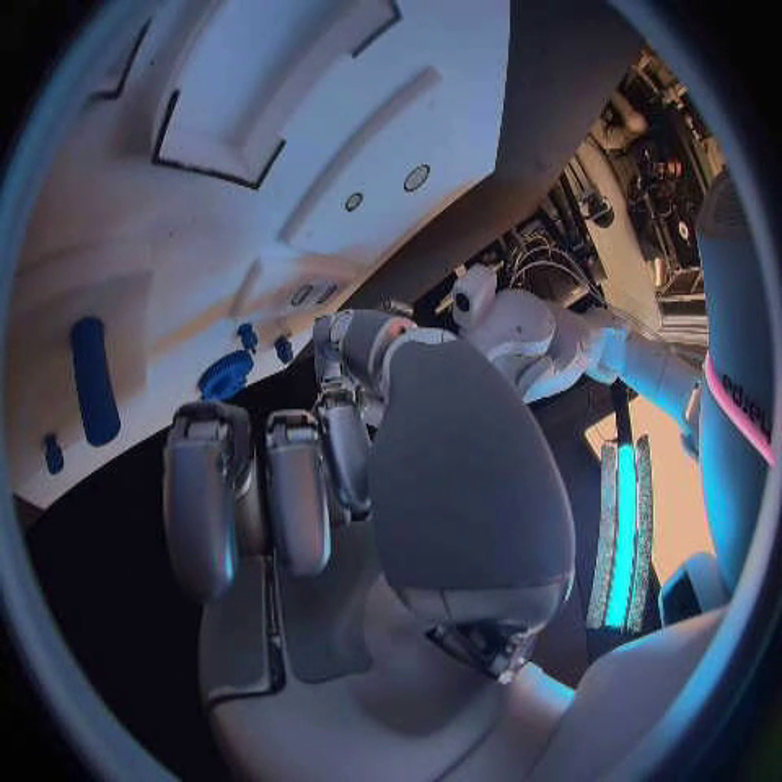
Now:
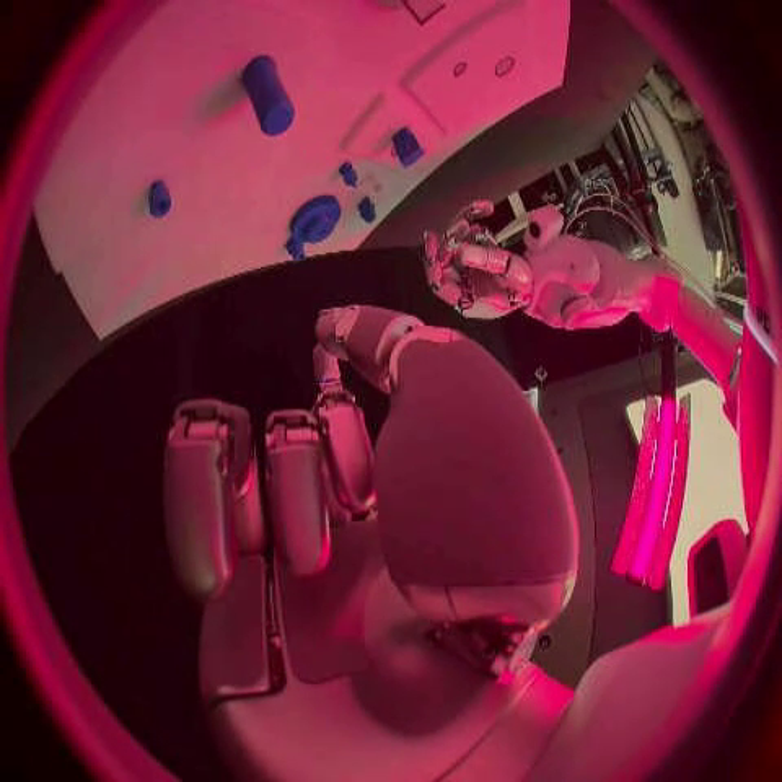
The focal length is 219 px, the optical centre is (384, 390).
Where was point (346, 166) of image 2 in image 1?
[244, 328]
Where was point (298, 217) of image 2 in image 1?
[205, 382]
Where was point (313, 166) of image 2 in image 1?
[205, 342]
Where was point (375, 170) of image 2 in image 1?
[278, 320]
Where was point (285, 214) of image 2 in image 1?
[191, 381]
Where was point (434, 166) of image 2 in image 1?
[354, 288]
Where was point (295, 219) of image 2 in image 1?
[203, 383]
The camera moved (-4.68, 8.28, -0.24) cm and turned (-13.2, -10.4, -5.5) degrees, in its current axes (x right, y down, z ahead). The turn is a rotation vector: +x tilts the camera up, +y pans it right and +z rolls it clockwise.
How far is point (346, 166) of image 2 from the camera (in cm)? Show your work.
Match in image 1: (244, 328)
Lens distortion: too large to triangulate
Estimated depth ~ 16.6 cm
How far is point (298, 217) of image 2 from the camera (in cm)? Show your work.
Match in image 1: (205, 382)
Lens distortion: too large to triangulate
Estimated depth ~ 19.3 cm
